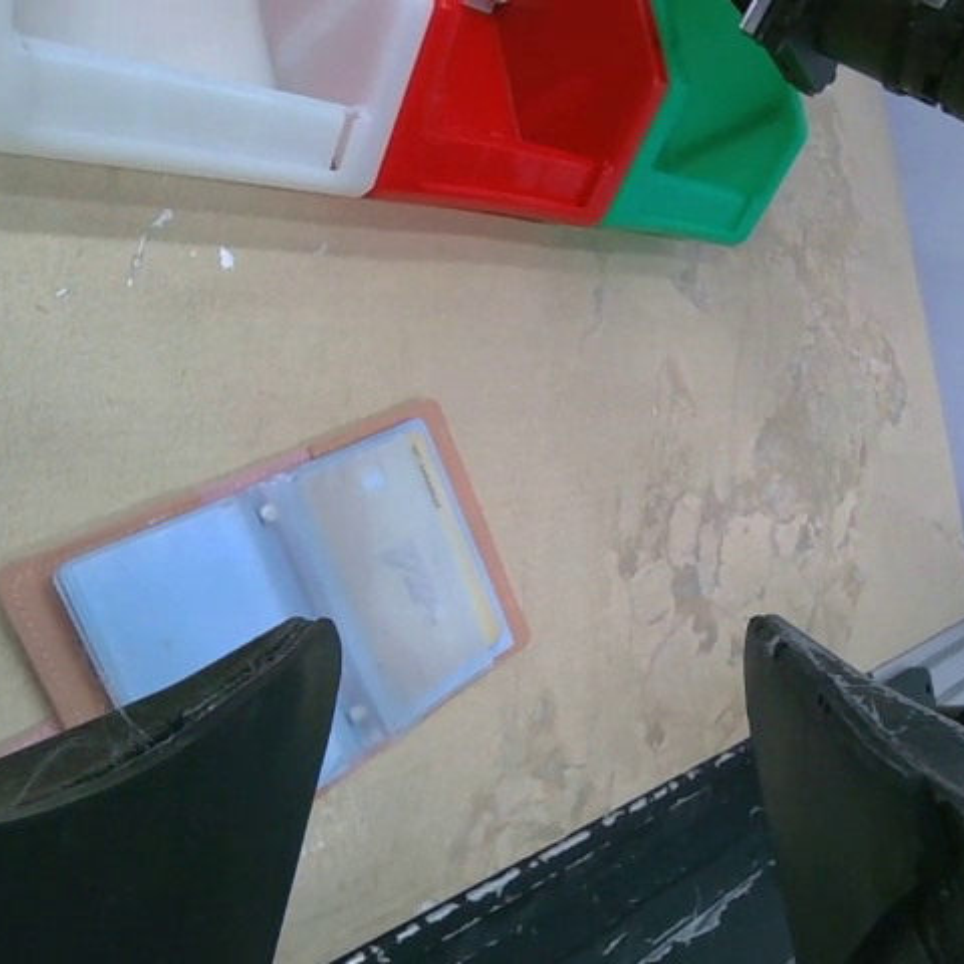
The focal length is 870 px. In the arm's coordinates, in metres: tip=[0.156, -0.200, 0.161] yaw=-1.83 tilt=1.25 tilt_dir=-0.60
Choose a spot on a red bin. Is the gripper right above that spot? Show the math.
Red bin: at (537, 79)
Spot straight below the gripper: (179, 674)
Error right in the image ≈ 0.110 m
Error up in the image ≈ 0.260 m
Image right, in the arm's axes = (cos(yaw), sin(yaw)) = (cos(-1.83), sin(-1.83)) = (-0.256, -0.967)
Image up, in the arm's axes = (-sin(yaw), cos(yaw)) = (0.967, -0.256)
Move = error right · image right + error up · image up = 0.110 · (-0.256, -0.967) + 0.260 · (0.967, -0.256) = (0.223, -0.173) m
New position = tip + move = (0.156, -0.200) + (0.223, -0.173) = (0.379, -0.373) m
Distance to move = √(0.223² + (-0.173)²) = 0.282 m
Lined up (within 0.02 m)? 0.282 ≥ 0.02, so no
